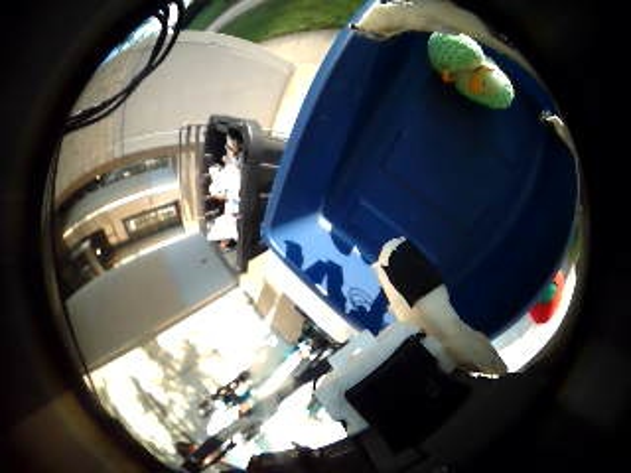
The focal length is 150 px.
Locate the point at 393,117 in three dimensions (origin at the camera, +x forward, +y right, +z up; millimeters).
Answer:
(126, 86, 127)

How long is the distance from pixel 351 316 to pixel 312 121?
0.563ft

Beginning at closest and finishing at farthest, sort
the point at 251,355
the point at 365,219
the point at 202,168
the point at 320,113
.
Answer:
the point at 320,113, the point at 365,219, the point at 202,168, the point at 251,355

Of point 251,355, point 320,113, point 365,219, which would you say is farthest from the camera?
point 251,355

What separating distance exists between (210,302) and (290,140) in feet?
11.554

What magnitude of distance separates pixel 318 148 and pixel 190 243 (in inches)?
173.67

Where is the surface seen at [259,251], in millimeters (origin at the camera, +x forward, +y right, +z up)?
(589, -229, -77)

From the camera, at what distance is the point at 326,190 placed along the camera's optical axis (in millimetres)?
195

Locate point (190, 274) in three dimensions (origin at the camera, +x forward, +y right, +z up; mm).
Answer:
(2611, -2750, -936)

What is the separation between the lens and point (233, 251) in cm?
60.8

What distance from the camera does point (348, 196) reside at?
0.629ft

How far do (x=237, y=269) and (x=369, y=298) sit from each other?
50.6 cm

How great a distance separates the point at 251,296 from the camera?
279.7 centimetres

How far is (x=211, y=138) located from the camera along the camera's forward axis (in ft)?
1.481

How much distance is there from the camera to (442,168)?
0.385 feet

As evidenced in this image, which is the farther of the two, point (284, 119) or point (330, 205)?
point (284, 119)

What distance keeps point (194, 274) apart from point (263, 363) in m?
2.344

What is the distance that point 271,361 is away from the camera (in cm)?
219.3

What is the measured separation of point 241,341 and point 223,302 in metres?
0.888

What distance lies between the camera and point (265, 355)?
87.95 inches

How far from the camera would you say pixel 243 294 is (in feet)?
9.707

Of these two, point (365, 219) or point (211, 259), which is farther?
point (211, 259)

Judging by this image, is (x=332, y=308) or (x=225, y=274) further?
(x=225, y=274)
